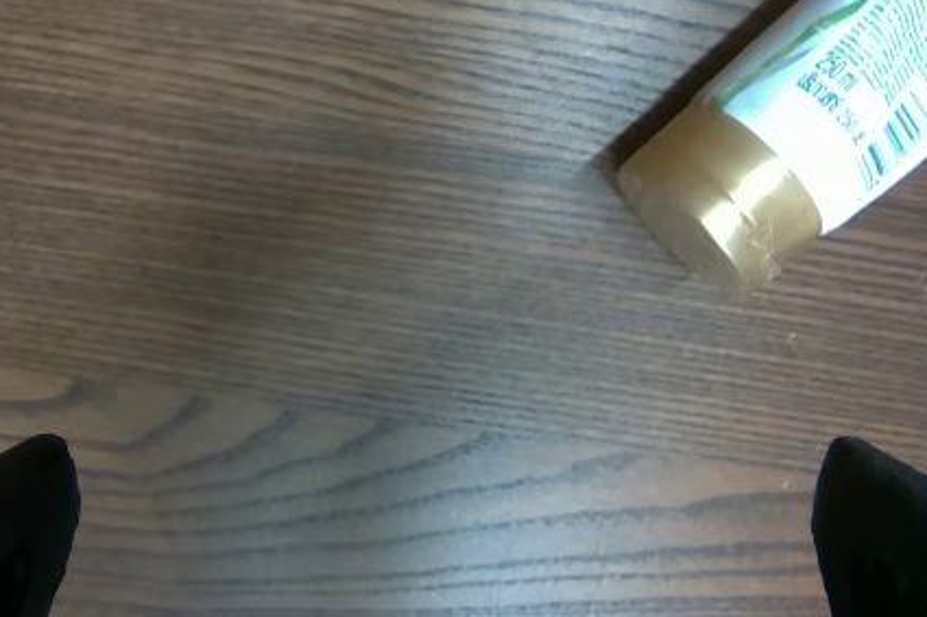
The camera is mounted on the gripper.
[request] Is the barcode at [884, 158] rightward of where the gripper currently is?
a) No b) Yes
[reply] b)
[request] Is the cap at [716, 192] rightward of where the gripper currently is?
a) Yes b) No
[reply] a)
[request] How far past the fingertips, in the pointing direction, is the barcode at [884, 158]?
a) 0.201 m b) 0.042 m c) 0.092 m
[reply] c)
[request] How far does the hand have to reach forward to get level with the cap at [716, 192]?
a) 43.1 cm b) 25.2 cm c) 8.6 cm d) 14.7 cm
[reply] c)
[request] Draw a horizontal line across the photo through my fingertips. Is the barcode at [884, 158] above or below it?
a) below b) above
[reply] b)
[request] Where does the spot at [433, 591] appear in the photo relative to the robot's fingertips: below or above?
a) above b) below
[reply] b)
